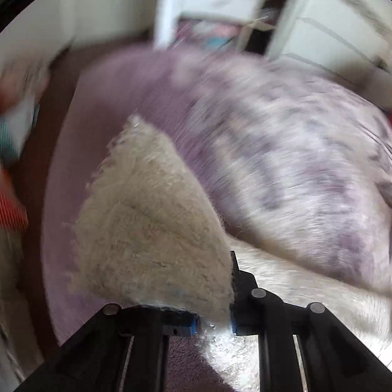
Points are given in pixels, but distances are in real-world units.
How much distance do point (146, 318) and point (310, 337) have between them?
0.220ft

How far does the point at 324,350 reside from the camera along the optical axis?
3.7cm

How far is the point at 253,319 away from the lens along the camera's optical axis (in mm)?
66

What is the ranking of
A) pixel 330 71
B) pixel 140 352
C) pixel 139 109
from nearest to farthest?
pixel 140 352
pixel 139 109
pixel 330 71

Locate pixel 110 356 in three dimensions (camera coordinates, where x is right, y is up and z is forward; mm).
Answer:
(-33, -57, 46)

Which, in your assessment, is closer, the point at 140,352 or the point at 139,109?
the point at 140,352

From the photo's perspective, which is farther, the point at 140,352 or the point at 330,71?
the point at 330,71

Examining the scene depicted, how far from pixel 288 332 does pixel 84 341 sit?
76mm

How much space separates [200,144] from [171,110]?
0.103m

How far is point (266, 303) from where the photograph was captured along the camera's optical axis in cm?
6.9

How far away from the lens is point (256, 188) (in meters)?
0.278

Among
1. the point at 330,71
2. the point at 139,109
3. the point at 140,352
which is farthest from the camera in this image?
the point at 330,71

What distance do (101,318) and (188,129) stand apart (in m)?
0.307

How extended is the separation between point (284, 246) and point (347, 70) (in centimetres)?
165.2

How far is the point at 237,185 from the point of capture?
0.276 m

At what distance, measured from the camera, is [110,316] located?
0.212 ft

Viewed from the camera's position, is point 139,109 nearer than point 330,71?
Yes

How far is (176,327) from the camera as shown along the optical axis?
6.6 centimetres

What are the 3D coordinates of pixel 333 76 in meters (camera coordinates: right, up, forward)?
(1.023, 0.950, 0.964)

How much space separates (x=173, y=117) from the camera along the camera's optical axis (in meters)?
0.329

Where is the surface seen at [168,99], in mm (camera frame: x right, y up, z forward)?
(-60, 196, 353)

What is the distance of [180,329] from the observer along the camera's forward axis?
0.216 ft

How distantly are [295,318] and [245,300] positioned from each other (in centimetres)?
2.6
